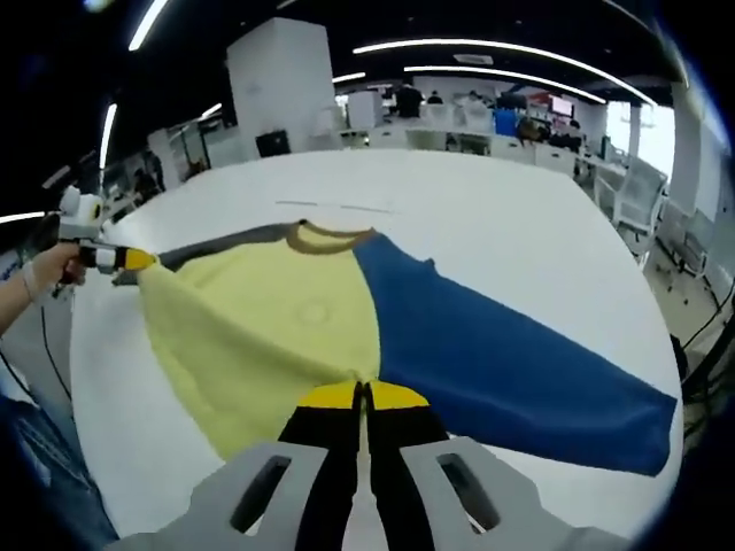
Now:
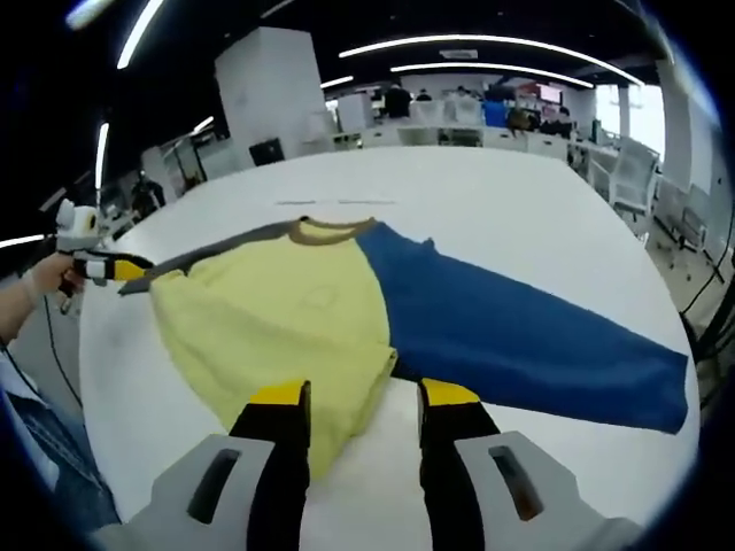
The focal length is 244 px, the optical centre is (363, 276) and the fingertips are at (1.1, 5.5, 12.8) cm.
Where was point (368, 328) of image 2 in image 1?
[359, 351]
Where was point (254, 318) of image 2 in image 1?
[244, 330]
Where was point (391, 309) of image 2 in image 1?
[383, 331]
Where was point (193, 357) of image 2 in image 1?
[180, 365]
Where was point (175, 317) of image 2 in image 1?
[163, 318]
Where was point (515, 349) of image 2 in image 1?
[506, 387]
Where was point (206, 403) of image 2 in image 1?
[193, 417]
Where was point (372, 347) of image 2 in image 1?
[362, 372]
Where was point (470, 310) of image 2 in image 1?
[465, 341]
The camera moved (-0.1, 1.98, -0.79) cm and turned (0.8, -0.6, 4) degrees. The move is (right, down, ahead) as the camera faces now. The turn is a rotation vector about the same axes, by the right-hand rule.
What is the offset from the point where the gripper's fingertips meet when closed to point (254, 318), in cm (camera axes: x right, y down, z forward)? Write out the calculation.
In image 1: (244, 330)
Lens distortion: too large to triangulate
Estimated depth ≈ 21.9 cm
Right of the camera ≈ -10.7 cm
Down from the camera ≈ 4.1 cm
Offset = (right, down, depth) − fingertips = (-10.7, 4.1, 21.9) − (1.1, 5.5, 12.8) = (-11.8, -1.4, 9.1) cm
Between the fingers? no
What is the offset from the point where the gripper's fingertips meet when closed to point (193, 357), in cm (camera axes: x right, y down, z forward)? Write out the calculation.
In image 1: (180, 365)
Lens distortion: too large to triangulate
Estimated depth ≈ 18.7 cm
Right of the camera ≈ -16.7 cm
Down from the camera ≈ 8.0 cm
Offset = (right, down, depth) − fingertips = (-16.7, 8.0, 18.7) − (1.1, 5.5, 12.8) = (-17.8, 2.5, 5.9) cm
Between the fingers? no
